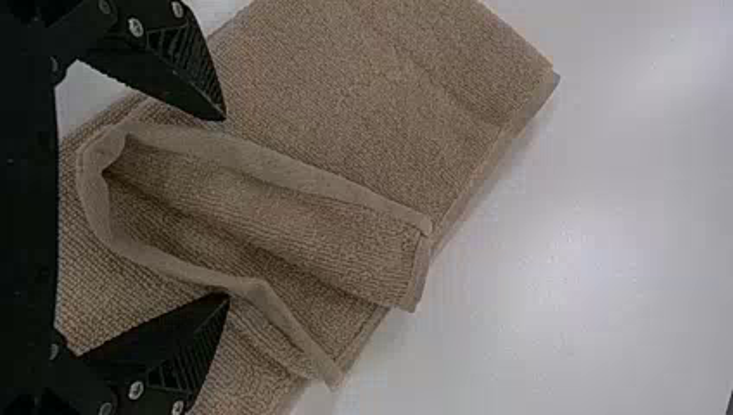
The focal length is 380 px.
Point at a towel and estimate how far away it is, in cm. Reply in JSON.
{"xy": [289, 206], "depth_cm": 19.4}
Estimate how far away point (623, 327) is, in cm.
25.9
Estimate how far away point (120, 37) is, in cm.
12.3
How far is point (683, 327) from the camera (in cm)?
27.6
